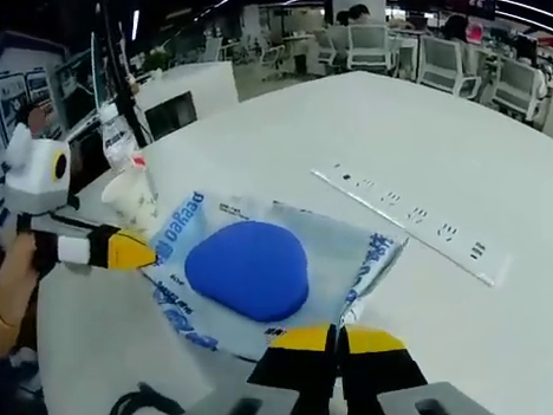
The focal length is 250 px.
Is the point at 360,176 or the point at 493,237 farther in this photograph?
the point at 360,176

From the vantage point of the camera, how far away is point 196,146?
1.775 ft

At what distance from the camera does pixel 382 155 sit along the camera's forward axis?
366 millimetres

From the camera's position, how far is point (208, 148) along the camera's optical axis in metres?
0.514

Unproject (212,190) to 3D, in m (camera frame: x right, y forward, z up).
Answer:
(-0.100, 0.382, 0.026)

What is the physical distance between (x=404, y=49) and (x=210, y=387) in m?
3.267

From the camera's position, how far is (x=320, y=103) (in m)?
0.607

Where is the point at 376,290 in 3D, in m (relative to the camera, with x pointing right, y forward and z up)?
(0.087, 0.204, -0.075)

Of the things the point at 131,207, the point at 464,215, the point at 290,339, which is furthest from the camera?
the point at 131,207

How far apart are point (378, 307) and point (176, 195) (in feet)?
1.125

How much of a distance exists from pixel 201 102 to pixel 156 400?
1964mm

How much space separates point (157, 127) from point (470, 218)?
2.095 meters

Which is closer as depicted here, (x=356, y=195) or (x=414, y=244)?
(x=414, y=244)

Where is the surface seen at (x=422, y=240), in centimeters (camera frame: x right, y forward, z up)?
(15.1, 23.1, -3.5)

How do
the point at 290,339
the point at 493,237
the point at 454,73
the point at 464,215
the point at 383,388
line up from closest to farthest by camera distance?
the point at 383,388 → the point at 290,339 → the point at 493,237 → the point at 464,215 → the point at 454,73

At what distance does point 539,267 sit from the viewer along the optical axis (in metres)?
0.154

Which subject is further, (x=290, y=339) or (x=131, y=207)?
(x=131, y=207)

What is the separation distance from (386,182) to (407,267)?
5.50 inches

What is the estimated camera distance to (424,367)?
139mm

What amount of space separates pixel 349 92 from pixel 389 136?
31.9 cm

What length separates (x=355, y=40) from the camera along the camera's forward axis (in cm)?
208.7

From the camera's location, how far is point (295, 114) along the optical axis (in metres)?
0.571

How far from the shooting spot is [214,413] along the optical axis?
0.051 m
